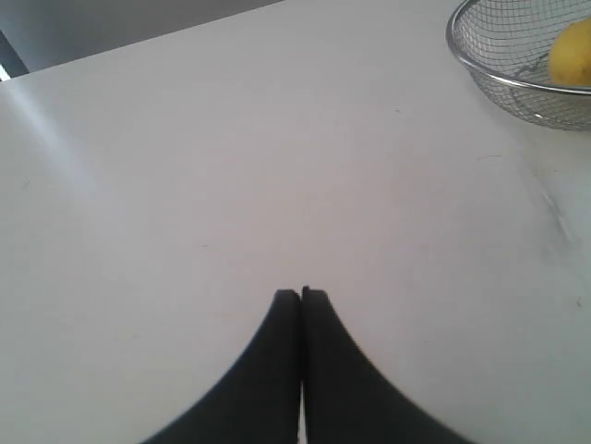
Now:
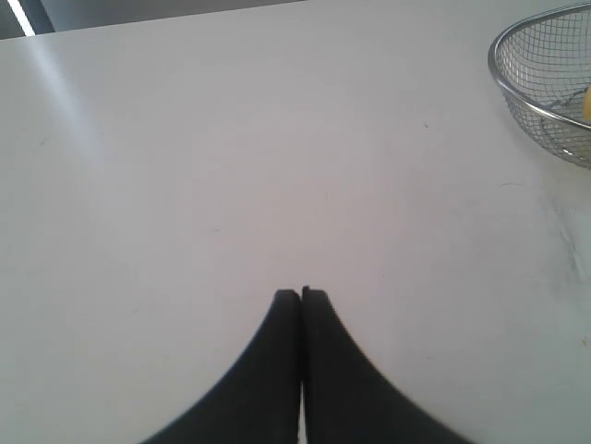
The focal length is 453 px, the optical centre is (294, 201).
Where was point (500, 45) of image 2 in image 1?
[457, 21]
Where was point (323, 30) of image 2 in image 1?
[289, 31]
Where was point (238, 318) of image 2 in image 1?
[238, 330]
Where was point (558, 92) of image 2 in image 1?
[523, 59]
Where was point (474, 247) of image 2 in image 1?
[459, 224]
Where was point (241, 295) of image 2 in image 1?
[238, 307]
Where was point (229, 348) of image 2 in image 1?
[233, 360]
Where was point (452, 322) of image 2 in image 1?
[446, 301]
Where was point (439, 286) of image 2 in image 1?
[429, 268]
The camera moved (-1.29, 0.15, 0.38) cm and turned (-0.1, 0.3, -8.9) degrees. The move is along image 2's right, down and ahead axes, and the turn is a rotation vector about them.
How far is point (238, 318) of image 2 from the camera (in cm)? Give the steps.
Same point in image 1: (238, 330)
Lens distortion: small
Without the rotation = (238, 330) rotated by (0.1, -0.3, 8.9) degrees = (216, 319)
Disparity in x = 216 - 238 = -22 px
Pixels from centre = 216 - 294 = -78 px
Depth = (focal length * move right - pixels from centre * move ahead) / disparity = (453 * (-1.29) - (-78) * 0.38) / (-22) = (-584.37 - (-29.64)) / (-22) = -554.73 / (-22) = 25.2 cm
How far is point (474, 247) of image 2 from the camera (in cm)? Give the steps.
Same point in image 1: (459, 224)
Lens distortion: small
Without the rotation = (459, 224) rotated by (0.1, -0.3, 8.9) degrees = (451, 248)
Disparity in x = 451 - 474 = -23 px
Pixels from centre = 451 - 294 = 157 px
Depth = (focal length * move right - pixels from centre * move ahead) / disparity = (453 * (-1.29) - 157 * 0.38) / (-23) = (-584.37 - 59.66) / (-23) = -644.03 / (-23) = 28.0 cm
